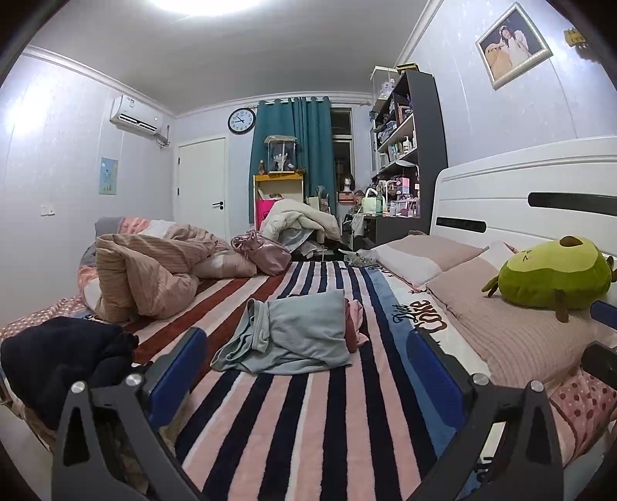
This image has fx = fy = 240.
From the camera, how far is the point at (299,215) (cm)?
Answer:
It's roughly 194.2 centimetres from the lens.
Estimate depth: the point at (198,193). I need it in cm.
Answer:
It's about 320.2 centimetres away.
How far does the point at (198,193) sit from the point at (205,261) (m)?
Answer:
Looks like 2.666 metres.
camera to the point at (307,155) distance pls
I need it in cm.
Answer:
294.2 centimetres from the camera.
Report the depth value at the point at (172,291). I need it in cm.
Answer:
That's 66.5 centimetres.
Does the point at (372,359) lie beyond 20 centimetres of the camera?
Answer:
yes
